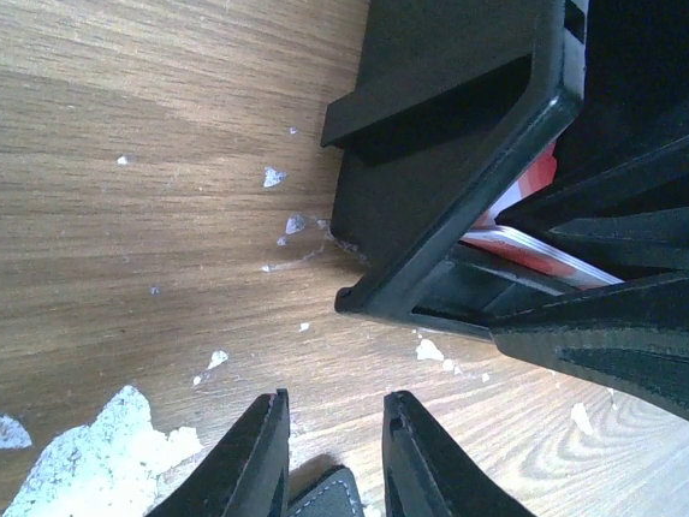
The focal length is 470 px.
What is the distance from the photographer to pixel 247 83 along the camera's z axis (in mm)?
132

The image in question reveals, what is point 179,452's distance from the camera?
114mm

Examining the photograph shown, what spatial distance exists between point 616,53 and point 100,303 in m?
0.211

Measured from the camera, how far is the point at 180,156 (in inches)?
4.70

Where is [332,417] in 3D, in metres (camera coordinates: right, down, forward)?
(-0.004, 0.048, 0.143)

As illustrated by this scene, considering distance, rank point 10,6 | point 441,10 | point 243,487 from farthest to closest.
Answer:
1. point 441,10
2. point 10,6
3. point 243,487

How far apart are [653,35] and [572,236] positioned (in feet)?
0.349

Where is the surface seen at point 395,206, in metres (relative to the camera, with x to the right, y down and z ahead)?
(0.013, -0.013, 0.121)

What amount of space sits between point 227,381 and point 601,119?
179 mm

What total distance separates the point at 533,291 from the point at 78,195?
12.3 centimetres

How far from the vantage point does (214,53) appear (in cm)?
12.7

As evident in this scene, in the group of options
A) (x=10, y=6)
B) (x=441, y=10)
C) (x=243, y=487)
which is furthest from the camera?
(x=441, y=10)

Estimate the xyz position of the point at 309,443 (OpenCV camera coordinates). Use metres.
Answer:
(-0.010, 0.054, 0.137)

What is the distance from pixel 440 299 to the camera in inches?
4.91

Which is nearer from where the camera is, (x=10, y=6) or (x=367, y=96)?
(x=10, y=6)

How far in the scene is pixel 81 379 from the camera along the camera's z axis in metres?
0.102

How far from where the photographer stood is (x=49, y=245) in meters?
0.100

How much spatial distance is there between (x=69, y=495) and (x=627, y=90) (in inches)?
8.99

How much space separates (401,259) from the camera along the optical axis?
0.344 feet

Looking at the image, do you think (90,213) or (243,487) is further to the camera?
(90,213)

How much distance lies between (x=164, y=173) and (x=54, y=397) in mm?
56

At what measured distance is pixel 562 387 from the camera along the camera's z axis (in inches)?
8.82

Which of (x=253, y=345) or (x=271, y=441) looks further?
(x=253, y=345)
